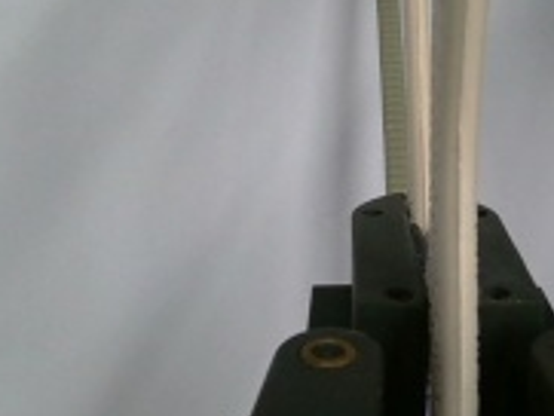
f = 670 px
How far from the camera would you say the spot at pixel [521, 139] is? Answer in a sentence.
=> The spot at pixel [521, 139] has a depth from the camera of 19.6 cm.
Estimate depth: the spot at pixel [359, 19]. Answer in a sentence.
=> The range from the camera to the spot at pixel [359, 19] is 20.2 cm.
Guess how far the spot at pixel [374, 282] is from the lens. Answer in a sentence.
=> The distance from the camera to the spot at pixel [374, 282] is 9.0 cm.
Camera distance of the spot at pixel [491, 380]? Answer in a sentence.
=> The spot at pixel [491, 380] is at a depth of 8.0 cm.
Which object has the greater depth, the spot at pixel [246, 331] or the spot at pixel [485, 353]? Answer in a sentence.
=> From the camera's viewpoint, the farther of the spot at pixel [246, 331] and the spot at pixel [485, 353] is the spot at pixel [246, 331].
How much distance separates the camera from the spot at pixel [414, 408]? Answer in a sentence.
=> Seen from the camera, the spot at pixel [414, 408] lies at a depth of 8.4 cm.
